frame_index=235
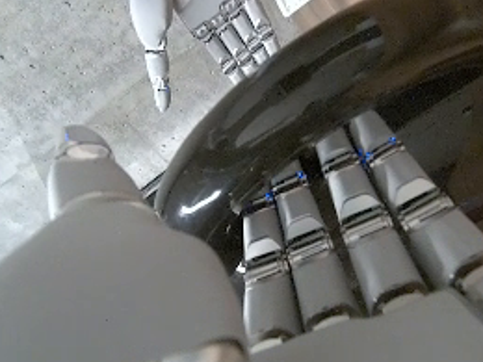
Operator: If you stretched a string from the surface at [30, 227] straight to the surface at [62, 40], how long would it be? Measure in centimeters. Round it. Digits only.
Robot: 58
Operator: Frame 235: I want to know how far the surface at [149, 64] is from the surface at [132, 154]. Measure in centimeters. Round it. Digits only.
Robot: 78
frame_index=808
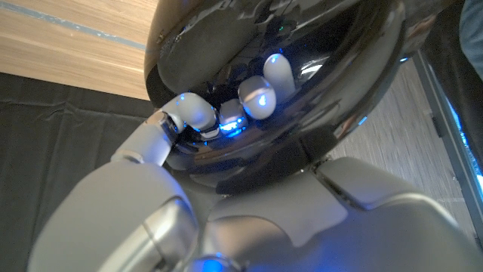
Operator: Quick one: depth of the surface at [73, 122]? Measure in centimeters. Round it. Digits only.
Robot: 53
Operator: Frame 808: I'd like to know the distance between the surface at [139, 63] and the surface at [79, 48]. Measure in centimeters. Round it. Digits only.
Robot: 14
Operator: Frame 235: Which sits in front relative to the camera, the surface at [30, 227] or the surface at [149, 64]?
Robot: surface at [149, 64]
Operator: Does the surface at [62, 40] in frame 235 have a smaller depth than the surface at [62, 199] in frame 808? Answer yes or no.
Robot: No
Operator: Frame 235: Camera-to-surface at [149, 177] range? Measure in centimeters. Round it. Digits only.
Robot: 129
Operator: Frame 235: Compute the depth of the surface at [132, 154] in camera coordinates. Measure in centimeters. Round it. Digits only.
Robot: 122
